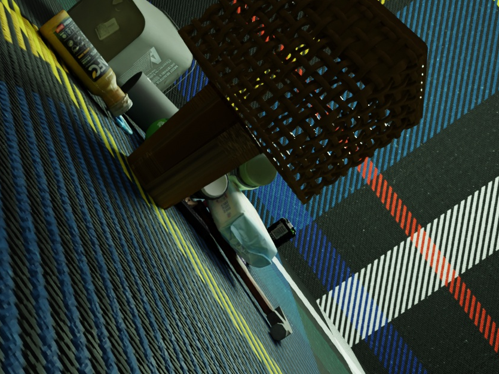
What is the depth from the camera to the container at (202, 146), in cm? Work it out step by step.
Edges: (138, 181), (237, 115)
True size across the view ≈ 17.7 cm
Size in the image = √((237 - 138)² + (181 - 115)²) = 119 px
Focal length ≈ 550 px
Distance = focal length × true size / size in the image = 550 × 17.7 / 119 = 81.8 cm
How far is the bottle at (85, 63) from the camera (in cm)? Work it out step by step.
Edges: (50, 18), (125, 112)
True size across the view ≈ 19.5 cm
Size in the image = √((125 - 50)² + (112 - 18)²) = 120 px
Distance = focal length × true size / size in the image = 550 × 19.5 / 120 = 89.4 cm
